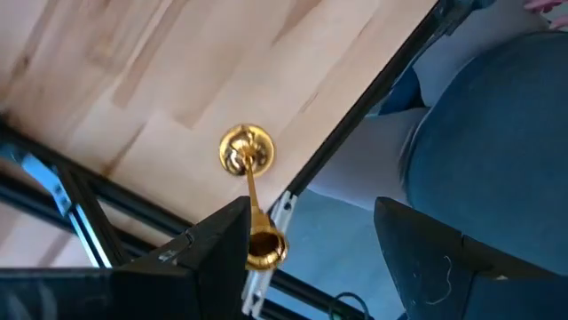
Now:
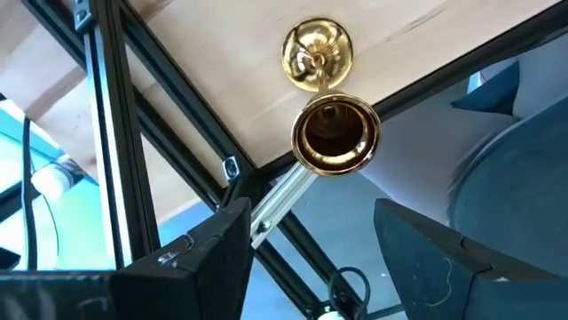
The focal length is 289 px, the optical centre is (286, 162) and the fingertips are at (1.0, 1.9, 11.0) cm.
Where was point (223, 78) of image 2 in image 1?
[183, 194]
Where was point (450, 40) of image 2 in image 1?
[337, 103]
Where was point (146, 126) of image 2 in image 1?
[132, 252]
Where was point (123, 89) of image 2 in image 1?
[107, 233]
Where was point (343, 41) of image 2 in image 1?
[261, 138]
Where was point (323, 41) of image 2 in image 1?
[247, 145]
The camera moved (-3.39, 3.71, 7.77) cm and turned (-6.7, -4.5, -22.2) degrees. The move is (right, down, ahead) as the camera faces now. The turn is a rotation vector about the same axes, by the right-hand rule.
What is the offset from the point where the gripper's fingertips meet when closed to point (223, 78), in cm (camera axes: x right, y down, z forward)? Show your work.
Same point in image 1: (183, 194)
Lens distortion: small
With the camera's turn undone = (183, 194) rotated by (6.7, 4.5, 22.2) degrees = (209, 125)
Disparity in y = 125 − 78 = 47 px
Pixels from centre = 125 − 162 = -37 px
Depth = (focal length × move down − pixels from centre × move ahead) / disparity = (289 × 3.71 − (-37) × 7.77) / 47 = (1072.19 − (-287.49)) / 47 = 1359.68 / 47 = 28.9 cm
Right of the camera = (x − centre x) × depth / focal length = (223 − 286) × 28.9 / 289 = -6.3 cm
Down from the camera = (y − centre y) × depth / focal length = (78 − 162) × 28.9 / 289 = -8.4 cm
From the fingertips = (right, down, depth) − fingertips = (-6.3, -8.4, 28.9) − (1.0, 1.9, 11.0) = (-7.3, -10.3, 17.9) cm
Would the fingertips close on that exact spot? no
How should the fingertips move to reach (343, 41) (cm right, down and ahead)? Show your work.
Same point in image 1: (261, 138)
Lens distortion: small
With the camera's turn undone = (261, 138) rotated by (6.7, 4.5, 22.2) degrees = (301, 101)
Disparity in y = 101 − 41 = 60 px
Pixels from centre = 101 − 162 = -61 px
Depth = (focal length × move down − pixels from centre × move ahead) / disparity = (289 × 3.71 − (-61) × 7.77) / 60 = (1072.19 − (-473.97)) / 60 = 1546.16 / 60 = 25.8 cm
Right of the camera = (x − centre x) × depth / focal length = (343 − 286) × 25.8 / 289 = 5.1 cm
Down from the camera = (y − centre y) × depth / focal length = (41 − 162) × 25.8 / 289 = -10.8 cm
From the fingertips = (right, down, depth) − fingertips = (5.1, -10.8, 25.8) − (1.0, 1.9, 11.0) = (4.1, -12.7, 14.8) cm
Would the fingertips close on that exact spot? no
